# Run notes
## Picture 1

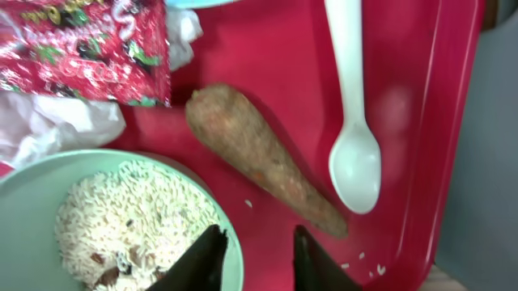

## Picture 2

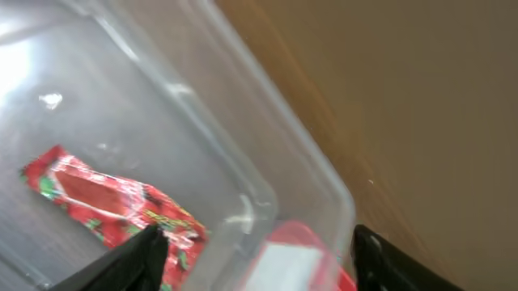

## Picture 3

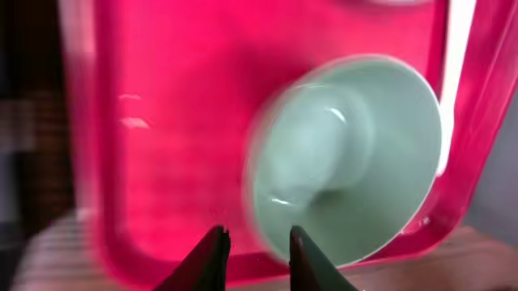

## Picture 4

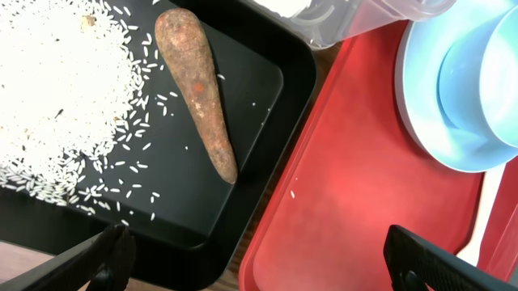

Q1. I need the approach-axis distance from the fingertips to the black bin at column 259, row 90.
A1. The black bin at column 259, row 90: 137 millimeters.

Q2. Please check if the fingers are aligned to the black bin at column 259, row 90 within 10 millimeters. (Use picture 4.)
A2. Nope

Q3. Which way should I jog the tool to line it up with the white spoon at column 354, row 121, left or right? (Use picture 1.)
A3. For the white spoon at column 354, row 121, it's right.

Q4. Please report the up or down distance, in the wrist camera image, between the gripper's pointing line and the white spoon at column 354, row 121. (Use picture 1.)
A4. Estimate: 18 millimeters up.

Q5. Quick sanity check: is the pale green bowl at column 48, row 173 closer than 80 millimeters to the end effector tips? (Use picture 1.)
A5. Nope

